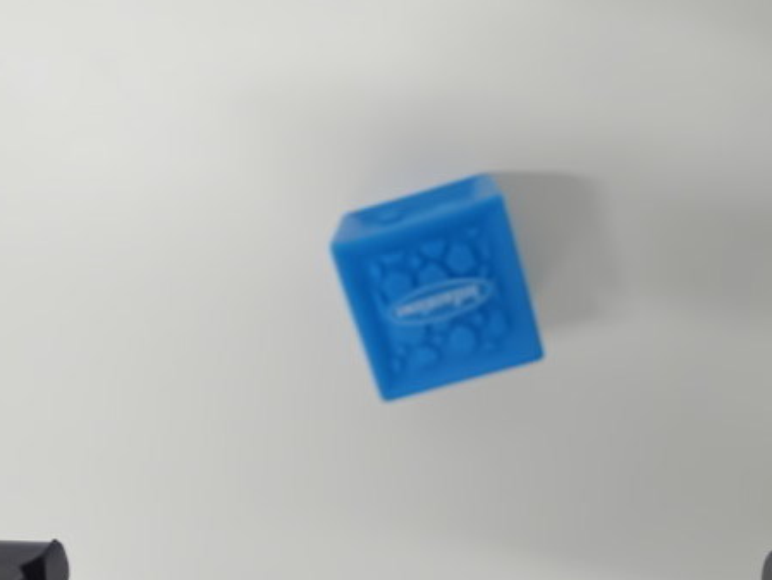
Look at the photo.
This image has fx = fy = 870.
Prompt: What gripper opening do I need for the blue cube located at <428, 267> in cm? Reply in plain English.
Response: Looks like 5.2 cm.

Prompt: From the camera, how far is the blue cube located at <428, 267> in cm? Reply in plain English.
Response: Estimated at 26.2 cm.

